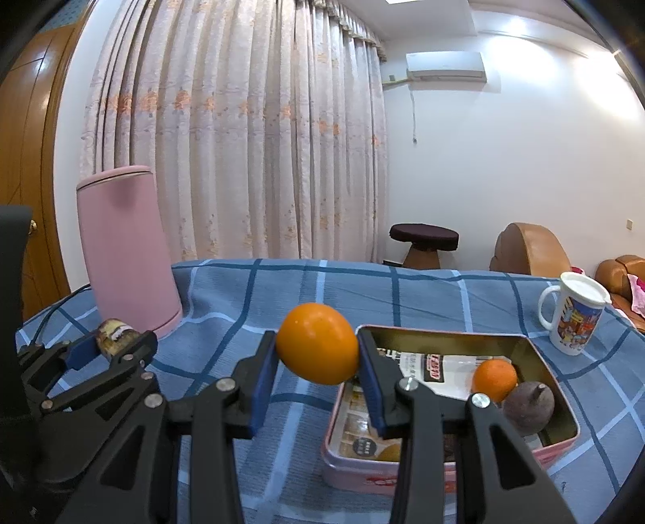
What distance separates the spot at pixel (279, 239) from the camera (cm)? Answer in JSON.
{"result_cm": 142.9}
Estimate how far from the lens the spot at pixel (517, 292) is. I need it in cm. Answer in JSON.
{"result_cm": 29.3}
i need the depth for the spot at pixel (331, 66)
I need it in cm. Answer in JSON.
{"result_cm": 137.6}
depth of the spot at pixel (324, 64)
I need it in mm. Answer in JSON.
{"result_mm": 1311}
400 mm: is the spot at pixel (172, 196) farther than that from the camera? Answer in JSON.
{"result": true}
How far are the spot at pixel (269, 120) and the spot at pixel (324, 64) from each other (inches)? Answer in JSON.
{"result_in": 29.8}
